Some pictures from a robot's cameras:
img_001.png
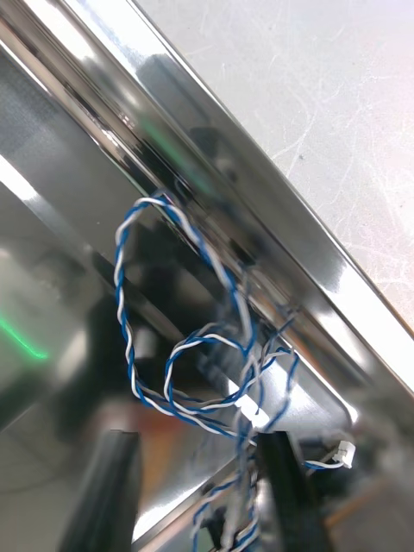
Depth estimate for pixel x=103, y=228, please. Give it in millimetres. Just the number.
110
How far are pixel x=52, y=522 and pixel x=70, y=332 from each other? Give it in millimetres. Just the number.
79
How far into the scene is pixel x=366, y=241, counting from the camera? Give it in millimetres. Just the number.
116
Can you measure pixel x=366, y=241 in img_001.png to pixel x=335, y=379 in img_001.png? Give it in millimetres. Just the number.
50
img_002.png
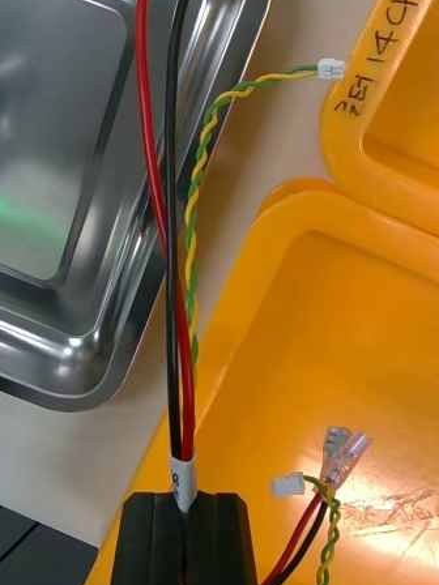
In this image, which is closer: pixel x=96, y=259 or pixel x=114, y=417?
pixel x=96, y=259
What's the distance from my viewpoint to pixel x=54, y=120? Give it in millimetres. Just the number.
245
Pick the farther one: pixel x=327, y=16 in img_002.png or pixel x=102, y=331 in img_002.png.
pixel x=102, y=331 in img_002.png
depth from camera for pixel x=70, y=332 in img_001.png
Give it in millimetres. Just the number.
116
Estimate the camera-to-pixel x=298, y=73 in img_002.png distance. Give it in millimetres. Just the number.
225
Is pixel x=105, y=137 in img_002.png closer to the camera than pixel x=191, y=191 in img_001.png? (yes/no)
No.
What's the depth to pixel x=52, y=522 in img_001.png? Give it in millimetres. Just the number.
131
